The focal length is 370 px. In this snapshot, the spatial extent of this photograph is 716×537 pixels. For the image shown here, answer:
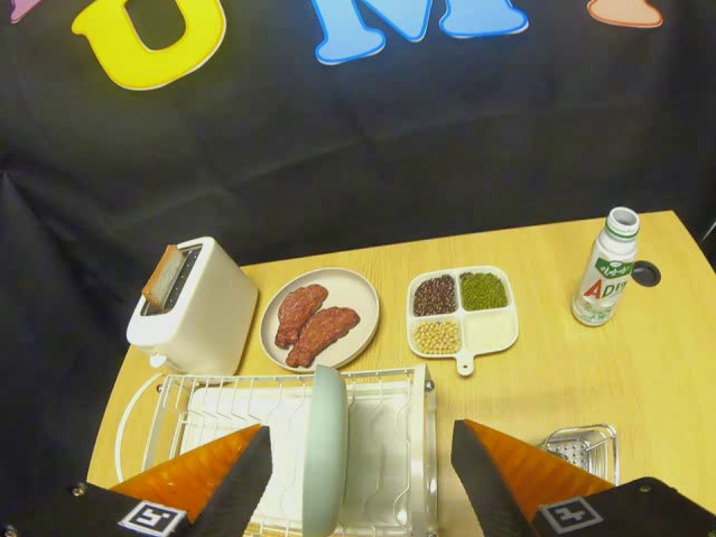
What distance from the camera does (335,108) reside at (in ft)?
1.707

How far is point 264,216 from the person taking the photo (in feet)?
2.258

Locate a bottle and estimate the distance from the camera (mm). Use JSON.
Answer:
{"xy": [604, 269], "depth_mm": 344}

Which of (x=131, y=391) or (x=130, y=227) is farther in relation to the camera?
(x=130, y=227)

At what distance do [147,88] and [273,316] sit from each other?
50.5cm

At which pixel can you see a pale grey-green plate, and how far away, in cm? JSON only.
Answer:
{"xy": [326, 450], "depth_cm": 23.3}

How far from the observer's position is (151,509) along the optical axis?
0.206 feet

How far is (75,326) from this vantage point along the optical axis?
719mm

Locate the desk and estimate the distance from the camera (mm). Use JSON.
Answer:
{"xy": [649, 382], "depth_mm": 337}

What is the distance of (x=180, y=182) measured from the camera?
62.2 centimetres

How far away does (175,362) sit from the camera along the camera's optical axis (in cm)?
45.3

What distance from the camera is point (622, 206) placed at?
2.011 ft

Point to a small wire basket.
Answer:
(582, 447)

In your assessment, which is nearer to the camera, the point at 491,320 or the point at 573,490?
the point at 573,490

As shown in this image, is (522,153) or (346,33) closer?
(346,33)

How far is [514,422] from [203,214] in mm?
673

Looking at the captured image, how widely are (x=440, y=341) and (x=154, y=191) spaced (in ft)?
2.011

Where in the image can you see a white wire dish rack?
(401, 450)

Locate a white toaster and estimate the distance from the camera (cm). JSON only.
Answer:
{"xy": [194, 308], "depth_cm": 46.6}

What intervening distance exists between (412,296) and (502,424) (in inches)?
9.85

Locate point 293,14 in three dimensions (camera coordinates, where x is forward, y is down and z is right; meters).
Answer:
(0.395, -0.418, -0.095)

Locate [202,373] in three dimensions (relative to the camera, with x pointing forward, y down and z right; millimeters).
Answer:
(479, 172, -227)

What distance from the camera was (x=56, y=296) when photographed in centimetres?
67.1
